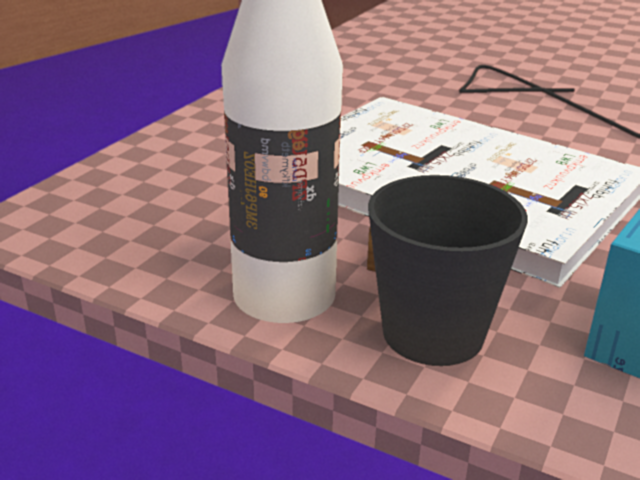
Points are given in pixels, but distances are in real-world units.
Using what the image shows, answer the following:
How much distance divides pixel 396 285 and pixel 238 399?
1.376 m

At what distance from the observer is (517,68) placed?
2.687ft

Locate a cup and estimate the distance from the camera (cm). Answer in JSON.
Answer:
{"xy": [438, 281], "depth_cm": 36.7}

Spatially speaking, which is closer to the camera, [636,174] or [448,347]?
[448,347]

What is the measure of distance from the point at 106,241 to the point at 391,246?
0.219 metres

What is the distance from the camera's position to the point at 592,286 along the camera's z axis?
0.470 meters

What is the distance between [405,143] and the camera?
0.604m

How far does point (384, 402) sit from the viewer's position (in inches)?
14.97

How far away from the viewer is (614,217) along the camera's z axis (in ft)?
1.743

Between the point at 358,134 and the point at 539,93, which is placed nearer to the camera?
the point at 358,134

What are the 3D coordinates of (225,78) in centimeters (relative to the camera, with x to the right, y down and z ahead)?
(-4.6, -7.9, 37.9)

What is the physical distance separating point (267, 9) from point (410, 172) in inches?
8.99

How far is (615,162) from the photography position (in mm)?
580

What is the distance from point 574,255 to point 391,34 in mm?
512

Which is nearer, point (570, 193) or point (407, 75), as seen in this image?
point (570, 193)

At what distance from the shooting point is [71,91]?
3312 millimetres

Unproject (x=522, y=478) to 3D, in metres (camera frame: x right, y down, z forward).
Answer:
(0.092, 0.108, 0.354)

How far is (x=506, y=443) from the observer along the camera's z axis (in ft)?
1.175
